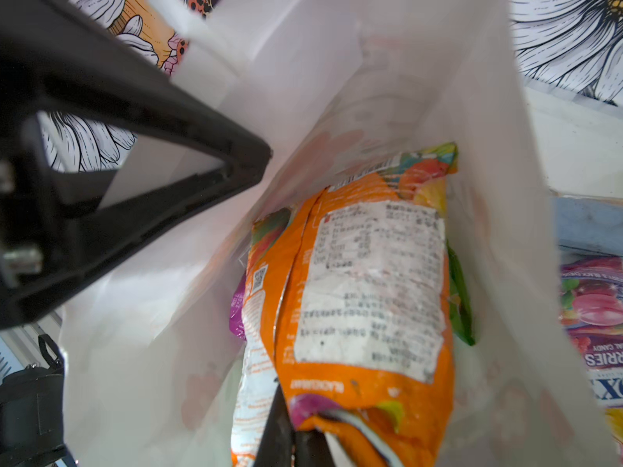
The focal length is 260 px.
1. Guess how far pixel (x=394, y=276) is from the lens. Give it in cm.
8.2
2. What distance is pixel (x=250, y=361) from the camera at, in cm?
9.3
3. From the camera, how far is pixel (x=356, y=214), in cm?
9.8
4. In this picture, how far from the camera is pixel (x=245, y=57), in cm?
7.0
